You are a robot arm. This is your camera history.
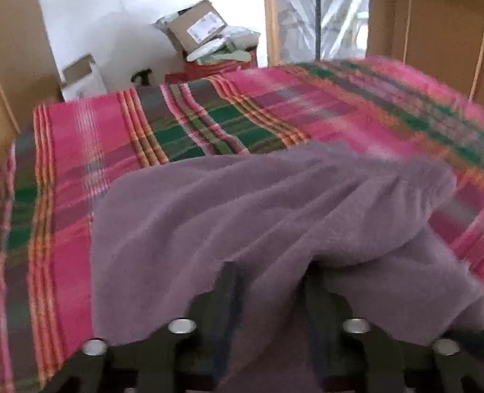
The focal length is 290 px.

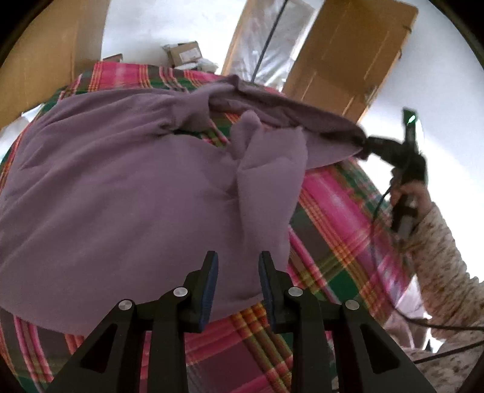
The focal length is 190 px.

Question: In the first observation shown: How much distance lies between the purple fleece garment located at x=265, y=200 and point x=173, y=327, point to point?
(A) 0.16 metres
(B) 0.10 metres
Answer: B

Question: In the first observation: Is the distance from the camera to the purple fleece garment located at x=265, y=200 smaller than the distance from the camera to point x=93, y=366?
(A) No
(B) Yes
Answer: A

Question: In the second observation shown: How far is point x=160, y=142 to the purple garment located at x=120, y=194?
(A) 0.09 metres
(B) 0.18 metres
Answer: A

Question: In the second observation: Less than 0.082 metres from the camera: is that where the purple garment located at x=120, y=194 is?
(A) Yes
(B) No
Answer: B

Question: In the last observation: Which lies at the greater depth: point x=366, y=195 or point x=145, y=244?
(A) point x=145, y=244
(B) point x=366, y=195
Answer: B

